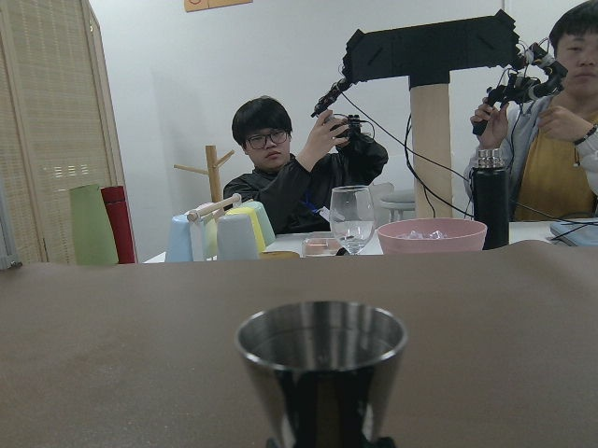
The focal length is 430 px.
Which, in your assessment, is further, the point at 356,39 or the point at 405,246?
the point at 356,39

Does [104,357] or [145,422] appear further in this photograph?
[104,357]

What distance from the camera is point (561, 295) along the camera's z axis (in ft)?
1.40

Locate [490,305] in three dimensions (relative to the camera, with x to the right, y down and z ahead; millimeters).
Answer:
(184, 76, 419)

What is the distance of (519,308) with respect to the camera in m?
0.41

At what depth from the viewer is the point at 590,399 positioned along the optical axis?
0.26 m

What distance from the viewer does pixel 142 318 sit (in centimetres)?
46.6

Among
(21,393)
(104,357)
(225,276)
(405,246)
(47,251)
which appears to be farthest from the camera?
(47,251)

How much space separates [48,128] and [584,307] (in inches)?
67.12

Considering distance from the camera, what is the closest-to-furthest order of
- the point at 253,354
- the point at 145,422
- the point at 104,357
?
the point at 253,354 → the point at 145,422 → the point at 104,357

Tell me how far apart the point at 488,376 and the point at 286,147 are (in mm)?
1227

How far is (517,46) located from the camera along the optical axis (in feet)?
3.60

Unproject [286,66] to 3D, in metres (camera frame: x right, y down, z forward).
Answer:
(-0.075, -0.908, 2.466)

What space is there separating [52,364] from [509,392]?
363 millimetres

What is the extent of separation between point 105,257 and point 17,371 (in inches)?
16.88

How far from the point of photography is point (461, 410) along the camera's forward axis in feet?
0.87

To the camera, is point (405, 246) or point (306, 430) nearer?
point (306, 430)

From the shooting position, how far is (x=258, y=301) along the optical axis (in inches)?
19.32

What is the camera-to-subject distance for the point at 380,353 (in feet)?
0.43

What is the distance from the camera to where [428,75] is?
3.709 ft

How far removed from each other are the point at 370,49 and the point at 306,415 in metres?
1.17

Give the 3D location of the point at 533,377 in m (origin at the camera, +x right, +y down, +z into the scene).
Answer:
(0.158, 0.102, 0.293)

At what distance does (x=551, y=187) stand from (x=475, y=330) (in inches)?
45.14
